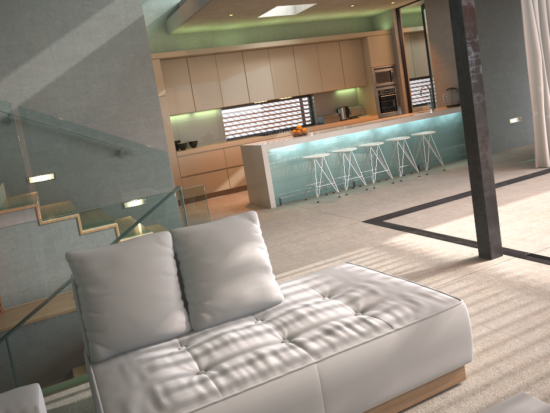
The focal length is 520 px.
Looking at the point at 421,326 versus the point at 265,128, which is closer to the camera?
the point at 421,326

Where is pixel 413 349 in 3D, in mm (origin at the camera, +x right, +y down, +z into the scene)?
(584, 598, 2236)

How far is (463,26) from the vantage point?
142 inches

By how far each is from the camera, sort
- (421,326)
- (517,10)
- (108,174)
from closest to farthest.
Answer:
(421,326) → (108,174) → (517,10)

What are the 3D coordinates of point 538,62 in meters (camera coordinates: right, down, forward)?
(3.49, -1.90, 6.71)

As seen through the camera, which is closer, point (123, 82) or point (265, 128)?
point (123, 82)

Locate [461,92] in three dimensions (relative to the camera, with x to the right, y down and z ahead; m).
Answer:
(1.38, -0.84, 3.78)

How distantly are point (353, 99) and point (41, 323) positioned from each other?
8868 millimetres

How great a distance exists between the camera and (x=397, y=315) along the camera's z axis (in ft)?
7.53

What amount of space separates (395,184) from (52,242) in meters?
5.54

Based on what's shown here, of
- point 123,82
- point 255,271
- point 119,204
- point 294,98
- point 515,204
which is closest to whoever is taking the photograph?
point 255,271

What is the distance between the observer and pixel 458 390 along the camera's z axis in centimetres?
240

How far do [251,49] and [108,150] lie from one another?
4.99m

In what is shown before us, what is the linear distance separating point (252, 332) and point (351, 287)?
2.10ft

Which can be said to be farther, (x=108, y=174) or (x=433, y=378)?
(x=108, y=174)

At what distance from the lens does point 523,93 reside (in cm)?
913

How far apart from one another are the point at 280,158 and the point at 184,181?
2.13 metres

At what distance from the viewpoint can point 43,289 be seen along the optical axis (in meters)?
2.89

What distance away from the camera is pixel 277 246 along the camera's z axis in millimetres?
5247

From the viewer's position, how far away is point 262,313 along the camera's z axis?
2.62m

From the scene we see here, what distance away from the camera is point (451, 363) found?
7.68 feet

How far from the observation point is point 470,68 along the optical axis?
3661 mm

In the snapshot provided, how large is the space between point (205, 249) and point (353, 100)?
28.9ft
